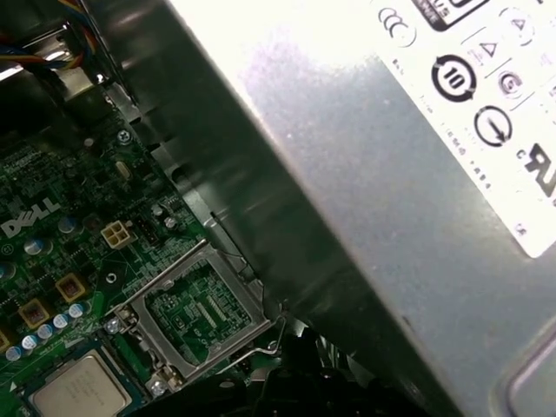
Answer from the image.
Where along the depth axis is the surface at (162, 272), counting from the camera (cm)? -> 17.0 cm
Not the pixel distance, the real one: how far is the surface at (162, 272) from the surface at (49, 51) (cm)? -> 10.7 cm
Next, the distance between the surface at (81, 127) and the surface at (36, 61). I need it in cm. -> 3.6 cm
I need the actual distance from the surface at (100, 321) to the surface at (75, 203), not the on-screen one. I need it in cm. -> 5.8 cm
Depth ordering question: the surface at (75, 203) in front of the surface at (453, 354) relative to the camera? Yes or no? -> no
